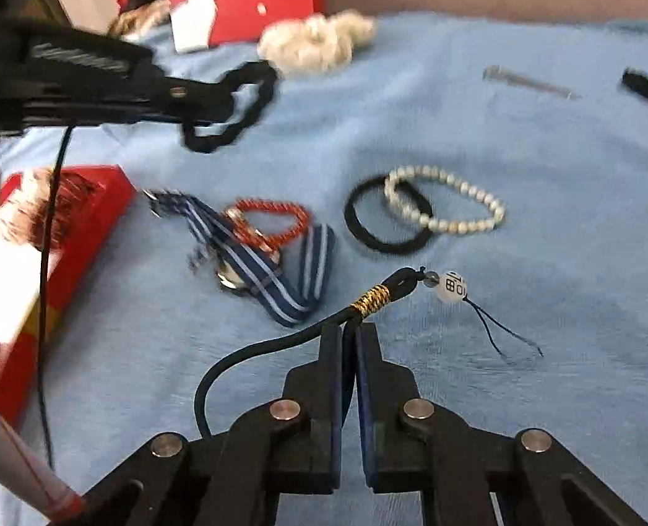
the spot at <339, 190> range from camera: 23.4 centimeters.
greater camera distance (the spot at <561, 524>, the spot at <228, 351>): The spot at <228, 351>.
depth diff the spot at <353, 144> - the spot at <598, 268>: 8.9 centimeters.
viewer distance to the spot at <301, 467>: 7.1 centimeters.
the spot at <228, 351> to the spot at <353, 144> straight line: 15.8 centimeters.
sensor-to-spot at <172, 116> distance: 14.6 centimeters.
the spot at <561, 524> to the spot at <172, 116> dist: 18.3 centimeters.
